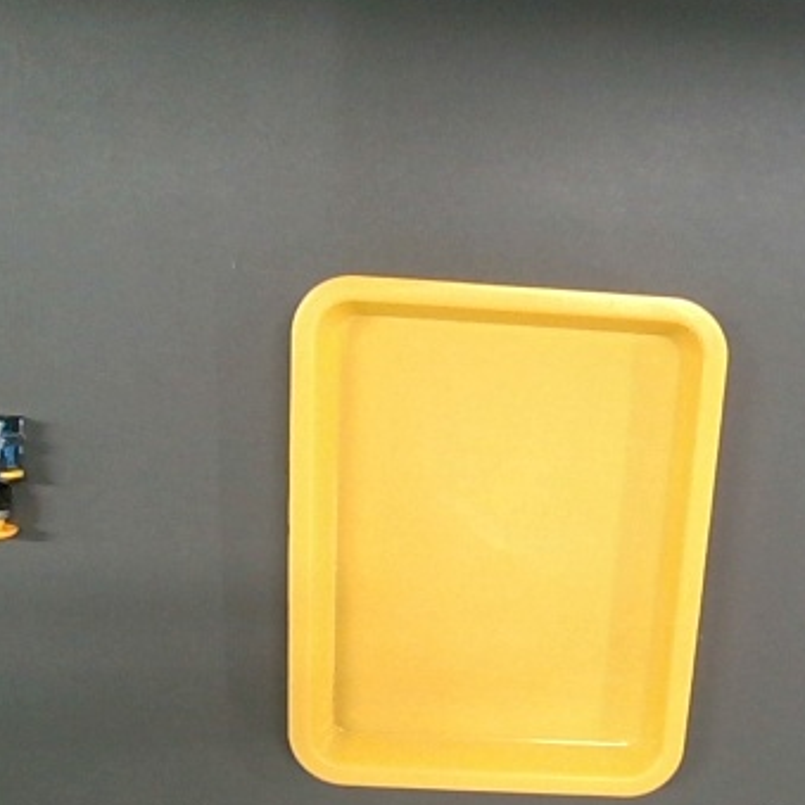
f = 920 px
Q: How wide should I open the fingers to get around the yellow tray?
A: ~26.7 cm
